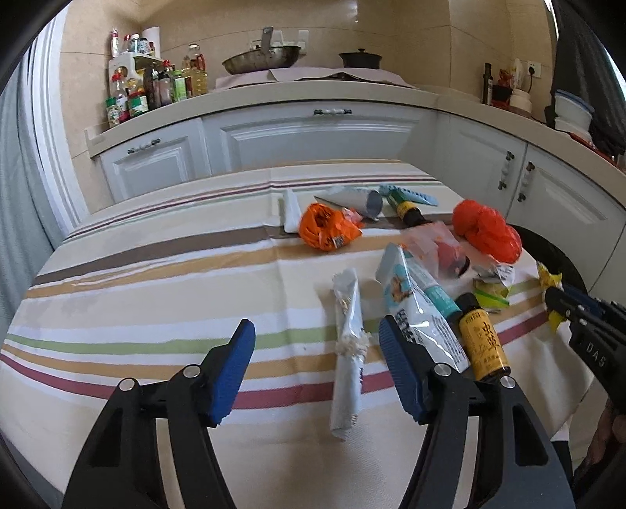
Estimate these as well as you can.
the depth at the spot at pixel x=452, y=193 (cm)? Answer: The depth is 33.4 centimeters.
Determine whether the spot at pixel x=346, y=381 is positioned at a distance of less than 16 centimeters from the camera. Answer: yes
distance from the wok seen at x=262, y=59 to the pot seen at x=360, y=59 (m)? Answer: Roughly 0.403 meters.
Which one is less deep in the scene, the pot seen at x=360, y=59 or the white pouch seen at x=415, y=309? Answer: That would be the white pouch.
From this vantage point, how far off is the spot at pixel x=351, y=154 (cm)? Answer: It's 73.9 centimeters away.
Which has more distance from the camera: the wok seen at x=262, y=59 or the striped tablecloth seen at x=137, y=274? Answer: The wok sits farther back.
